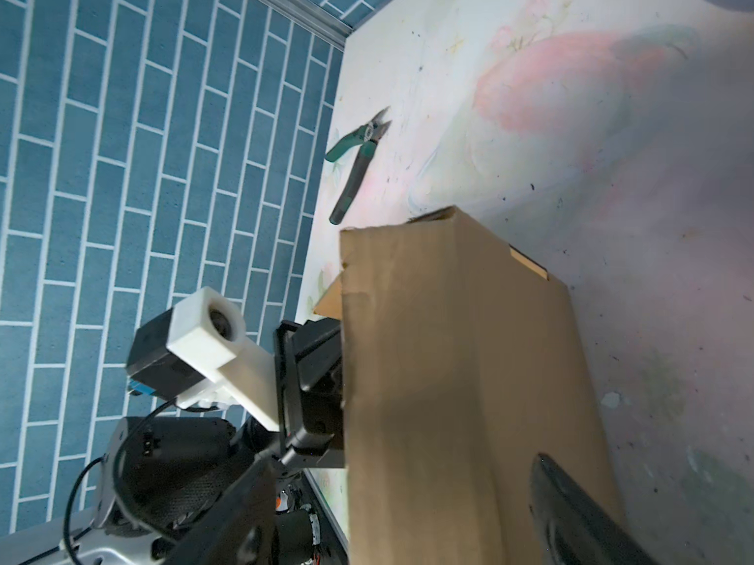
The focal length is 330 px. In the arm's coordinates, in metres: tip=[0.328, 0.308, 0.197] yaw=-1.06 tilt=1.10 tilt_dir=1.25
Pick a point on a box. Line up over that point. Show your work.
Box: at (470, 389)
Where the gripper would land: (437, 461)
Gap right in the image ≈ 0.008 m
Gap up in the image ≈ 0.021 m
Image right, in the arm's axes = (cos(yaw), sin(yaw)) = (cos(-1.06), sin(-1.06)) = (0.489, -0.872)
Image up, in the arm's axes = (-sin(yaw), cos(yaw)) = (0.872, 0.489)
Move = gap right * image right + gap up * image up = 0.008 * (0.489, -0.872) + 0.021 * (0.872, 0.489) = (0.022, 0.003) m
New position = tip + move = (0.328, 0.308) + (0.022, 0.003) = (0.350, 0.311) m
Length of the move = sqrt(0.022^2 + 0.003^2) = 0.022 m
Already lined up (within 0.02 m)? 0.022 >= 0.02, so no
